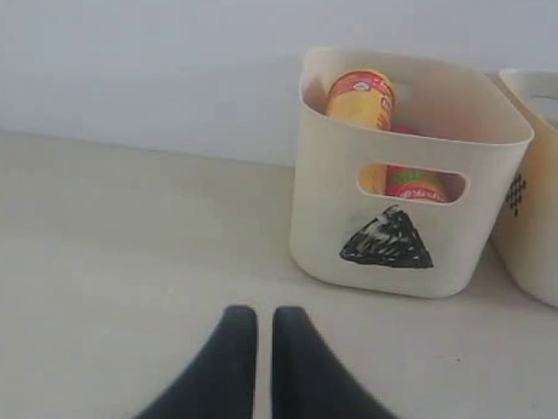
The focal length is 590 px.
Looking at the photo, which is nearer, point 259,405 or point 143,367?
point 259,405

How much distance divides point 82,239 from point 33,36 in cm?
25.5

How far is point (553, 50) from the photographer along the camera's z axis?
24.40 inches

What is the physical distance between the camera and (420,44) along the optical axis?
61.9 cm

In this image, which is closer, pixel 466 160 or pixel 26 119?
pixel 466 160

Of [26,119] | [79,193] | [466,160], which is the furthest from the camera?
[26,119]

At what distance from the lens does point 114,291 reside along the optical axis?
1.454 ft

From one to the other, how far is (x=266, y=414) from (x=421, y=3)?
566 mm

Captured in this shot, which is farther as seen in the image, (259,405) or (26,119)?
(26,119)

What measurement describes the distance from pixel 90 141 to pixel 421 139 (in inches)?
16.43

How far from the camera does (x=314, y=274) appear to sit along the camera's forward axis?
0.482 metres

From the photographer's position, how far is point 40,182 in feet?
1.896

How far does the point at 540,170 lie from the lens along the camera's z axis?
470mm

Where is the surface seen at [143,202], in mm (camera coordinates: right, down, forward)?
(-129, -6, 567)

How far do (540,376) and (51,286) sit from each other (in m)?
0.355

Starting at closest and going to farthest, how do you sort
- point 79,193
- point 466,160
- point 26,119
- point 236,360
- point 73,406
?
point 236,360
point 73,406
point 466,160
point 79,193
point 26,119

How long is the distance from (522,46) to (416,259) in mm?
297

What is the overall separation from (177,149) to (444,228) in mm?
348

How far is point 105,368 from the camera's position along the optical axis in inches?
14.72

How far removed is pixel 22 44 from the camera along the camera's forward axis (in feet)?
2.056

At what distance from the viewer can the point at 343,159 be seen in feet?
1.369

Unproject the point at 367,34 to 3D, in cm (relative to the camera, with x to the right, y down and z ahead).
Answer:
(9.1, -17.9, 61.4)

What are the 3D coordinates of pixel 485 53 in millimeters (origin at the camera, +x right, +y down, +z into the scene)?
(214, -161, 622)
